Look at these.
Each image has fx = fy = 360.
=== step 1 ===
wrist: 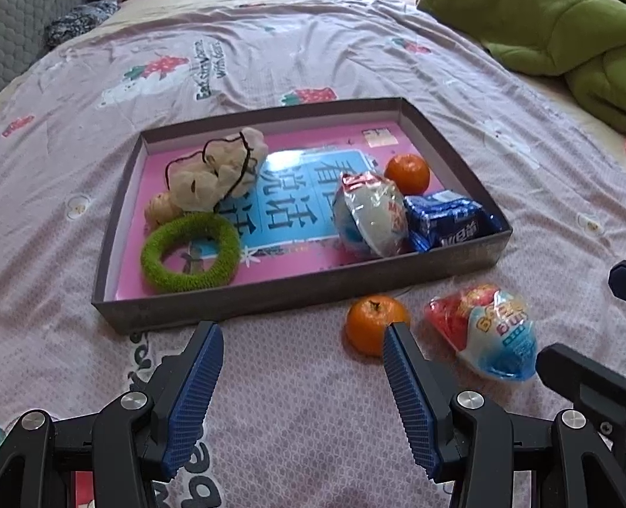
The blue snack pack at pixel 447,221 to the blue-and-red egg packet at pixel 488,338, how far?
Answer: 9.1 centimeters
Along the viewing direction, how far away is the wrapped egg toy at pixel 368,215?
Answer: 23.5 centimeters
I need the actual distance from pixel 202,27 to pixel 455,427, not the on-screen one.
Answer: 82.8 centimeters
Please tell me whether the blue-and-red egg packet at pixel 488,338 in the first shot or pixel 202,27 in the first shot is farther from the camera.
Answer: pixel 202,27 in the first shot
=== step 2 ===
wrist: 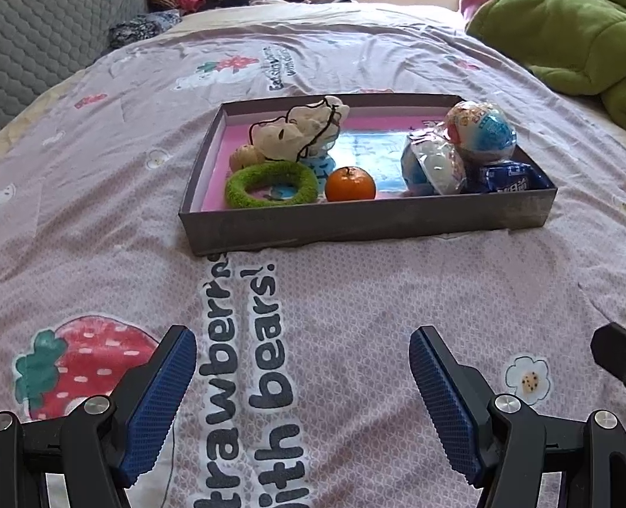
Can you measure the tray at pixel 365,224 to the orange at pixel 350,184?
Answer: 3.2 centimeters
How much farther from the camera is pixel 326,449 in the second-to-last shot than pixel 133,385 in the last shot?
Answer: 9.5 centimeters
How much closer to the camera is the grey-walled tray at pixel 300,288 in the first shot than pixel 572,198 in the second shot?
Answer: 6.3 centimeters
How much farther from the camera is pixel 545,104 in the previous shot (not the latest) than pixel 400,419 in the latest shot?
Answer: 28.9 centimeters
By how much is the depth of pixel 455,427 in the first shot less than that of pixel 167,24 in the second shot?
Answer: 104.7 centimeters
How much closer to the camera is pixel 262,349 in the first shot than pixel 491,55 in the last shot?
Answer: 39.6 centimeters
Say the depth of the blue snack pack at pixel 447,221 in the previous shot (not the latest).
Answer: 23.6 centimeters
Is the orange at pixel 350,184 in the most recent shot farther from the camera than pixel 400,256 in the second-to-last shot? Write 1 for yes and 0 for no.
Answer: 1
